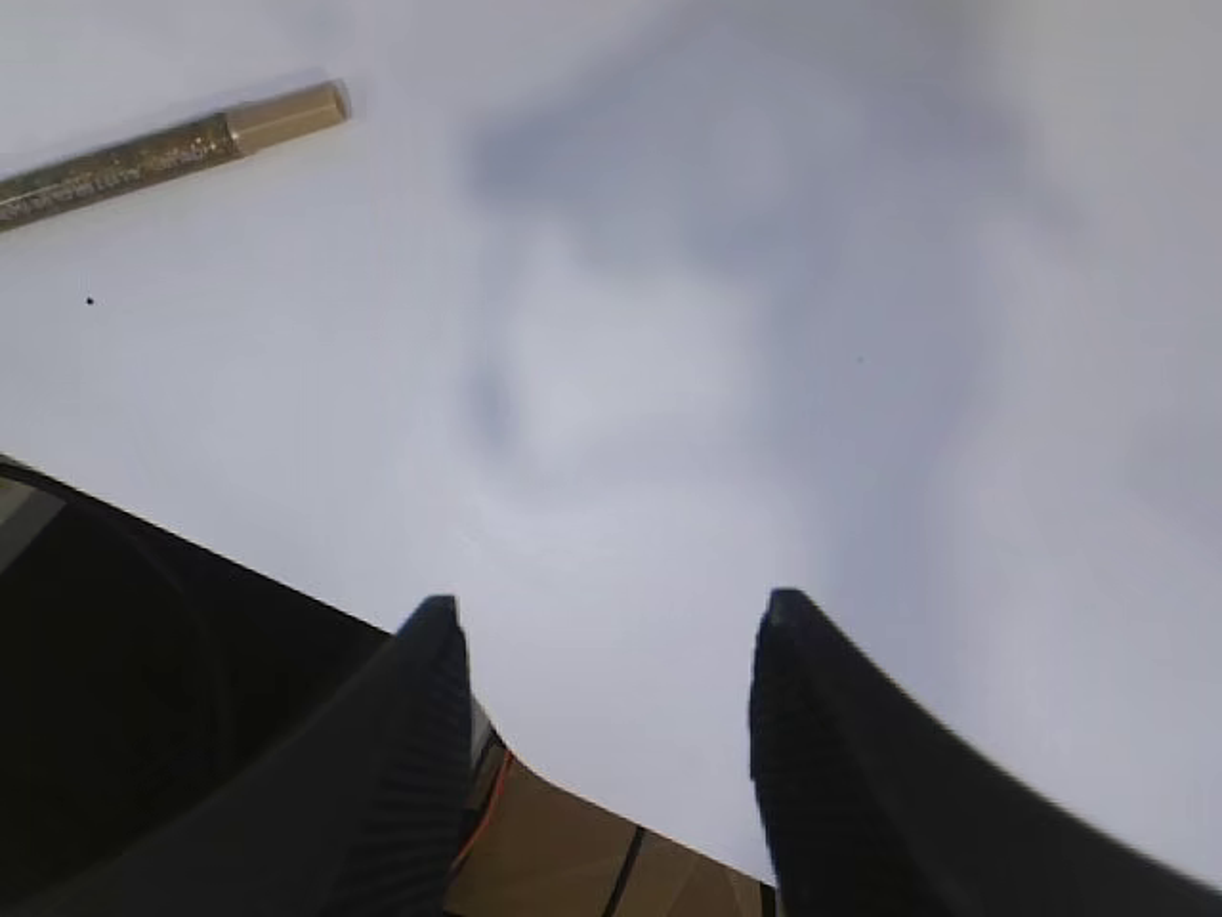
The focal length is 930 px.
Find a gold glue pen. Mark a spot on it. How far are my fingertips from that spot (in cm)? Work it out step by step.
Where the fingertips would meet: at (604, 619), depth ≈ 12.1 cm
Gold glue pen: at (174, 151), depth ≈ 27.9 cm
Forward = object depth - fingertip depth = 27.9 - 12.1 = 15.8 cm
Right of the fingertips ≈ -12.9 cm
Down from the fingertips ≈ -10.5 cm
Total distance = √(forward² + right² + down²) = √(15.8² + (-12.9)² + (-10.5)²) = 22.9 cm
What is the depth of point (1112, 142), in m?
0.283
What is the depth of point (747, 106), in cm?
28.4
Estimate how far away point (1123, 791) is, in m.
0.319
